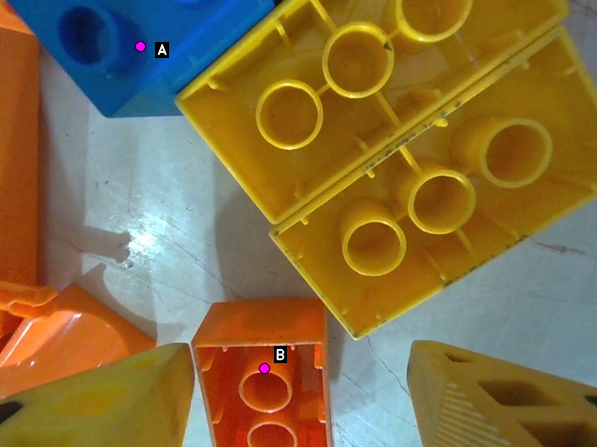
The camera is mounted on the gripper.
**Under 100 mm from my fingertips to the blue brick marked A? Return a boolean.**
true

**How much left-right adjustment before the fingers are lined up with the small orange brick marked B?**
The side offset from the fingertips to the small orange brick marked B works out to 9 mm to the left.

